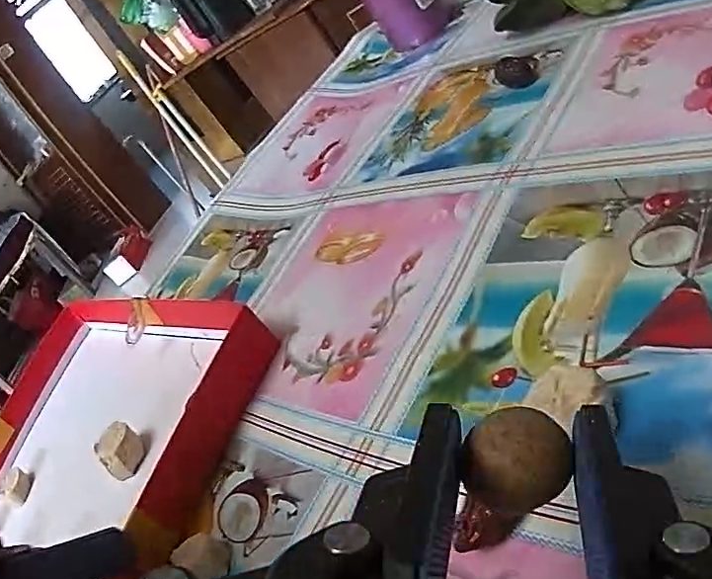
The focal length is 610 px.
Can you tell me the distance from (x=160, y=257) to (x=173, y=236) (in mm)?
161

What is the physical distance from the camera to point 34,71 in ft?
10.577

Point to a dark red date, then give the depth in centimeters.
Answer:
[482,526], 16.8 centimeters

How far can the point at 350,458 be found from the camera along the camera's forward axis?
225mm

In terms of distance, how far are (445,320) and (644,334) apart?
0.086 metres

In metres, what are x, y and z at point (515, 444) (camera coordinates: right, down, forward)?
(0.029, 0.030, 0.110)

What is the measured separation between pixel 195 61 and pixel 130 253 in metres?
1.805

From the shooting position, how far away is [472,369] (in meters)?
0.215

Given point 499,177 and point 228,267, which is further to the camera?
point 228,267

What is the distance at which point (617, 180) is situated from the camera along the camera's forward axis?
0.230 m

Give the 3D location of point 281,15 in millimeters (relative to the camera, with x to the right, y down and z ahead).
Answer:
(-227, -710, 1495)

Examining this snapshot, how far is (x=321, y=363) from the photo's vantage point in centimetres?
27.7

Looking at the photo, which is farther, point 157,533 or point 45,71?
point 45,71

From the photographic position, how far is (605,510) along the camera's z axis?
0.265 feet

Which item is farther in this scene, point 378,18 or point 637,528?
point 378,18

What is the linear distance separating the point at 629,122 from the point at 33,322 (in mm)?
4247

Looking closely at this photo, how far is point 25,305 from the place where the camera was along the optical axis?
372.6 centimetres

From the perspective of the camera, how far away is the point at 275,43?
159.1cm

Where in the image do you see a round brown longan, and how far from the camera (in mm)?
(517, 454), 109 mm
